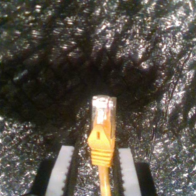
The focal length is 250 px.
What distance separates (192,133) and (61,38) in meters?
0.10

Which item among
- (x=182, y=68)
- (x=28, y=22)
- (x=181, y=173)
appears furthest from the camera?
(x=181, y=173)

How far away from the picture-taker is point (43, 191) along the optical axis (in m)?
0.10

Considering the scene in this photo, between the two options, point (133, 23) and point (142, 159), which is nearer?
point (133, 23)

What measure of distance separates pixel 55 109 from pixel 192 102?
0.252 feet

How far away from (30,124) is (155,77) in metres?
0.07

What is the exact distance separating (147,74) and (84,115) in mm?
40

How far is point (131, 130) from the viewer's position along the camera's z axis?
145 mm

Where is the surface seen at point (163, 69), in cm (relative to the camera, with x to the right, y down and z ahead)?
(3.5, -1.5, 13.4)

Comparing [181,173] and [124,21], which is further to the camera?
[181,173]

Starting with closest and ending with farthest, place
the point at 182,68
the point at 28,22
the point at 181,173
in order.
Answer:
the point at 28,22, the point at 182,68, the point at 181,173

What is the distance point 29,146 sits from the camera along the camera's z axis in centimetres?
13.7

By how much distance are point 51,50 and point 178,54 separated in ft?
0.21

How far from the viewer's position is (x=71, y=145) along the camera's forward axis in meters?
0.14

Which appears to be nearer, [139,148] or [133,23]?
[133,23]

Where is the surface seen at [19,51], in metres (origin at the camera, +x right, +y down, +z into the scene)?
(-0.036, -0.022, 0.118)

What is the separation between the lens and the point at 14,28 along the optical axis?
11.4 cm

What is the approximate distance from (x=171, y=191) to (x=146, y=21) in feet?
0.36

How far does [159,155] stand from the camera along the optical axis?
154 mm

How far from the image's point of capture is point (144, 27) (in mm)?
124

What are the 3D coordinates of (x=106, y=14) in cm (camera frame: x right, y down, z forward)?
(0.4, -3.9, 11.8)

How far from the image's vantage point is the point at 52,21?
0.12 metres

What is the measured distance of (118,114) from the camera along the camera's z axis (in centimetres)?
14.0
